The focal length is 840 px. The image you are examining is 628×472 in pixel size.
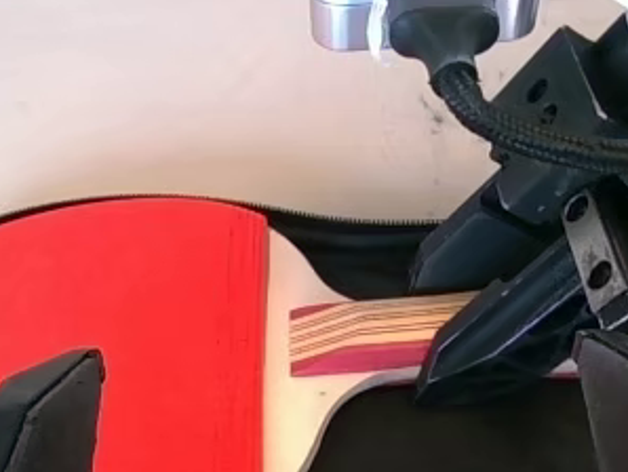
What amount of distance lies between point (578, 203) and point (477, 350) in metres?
0.04

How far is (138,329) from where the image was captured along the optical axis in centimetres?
24.2

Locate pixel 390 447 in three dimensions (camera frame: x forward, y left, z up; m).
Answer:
(0.222, -0.021, -0.057)

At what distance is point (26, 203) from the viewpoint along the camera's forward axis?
1.030ft

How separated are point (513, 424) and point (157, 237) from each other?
0.407 ft

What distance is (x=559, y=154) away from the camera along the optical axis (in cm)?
17.0

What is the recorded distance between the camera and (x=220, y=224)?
26.9cm

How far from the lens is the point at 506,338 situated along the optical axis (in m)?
0.21

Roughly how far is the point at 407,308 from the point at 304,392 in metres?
0.04

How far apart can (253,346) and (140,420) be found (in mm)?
38

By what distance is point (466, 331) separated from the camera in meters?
0.22

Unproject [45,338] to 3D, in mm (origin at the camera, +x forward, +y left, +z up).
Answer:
(242, 80, -30)

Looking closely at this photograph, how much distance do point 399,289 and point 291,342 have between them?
0.04 metres

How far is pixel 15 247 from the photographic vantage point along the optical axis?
26.9cm

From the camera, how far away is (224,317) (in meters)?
0.24

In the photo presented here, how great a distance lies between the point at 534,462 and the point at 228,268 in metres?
0.11

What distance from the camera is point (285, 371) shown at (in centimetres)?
22.9

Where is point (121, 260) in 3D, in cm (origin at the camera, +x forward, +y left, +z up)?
(26.2, 6.1, -0.8)
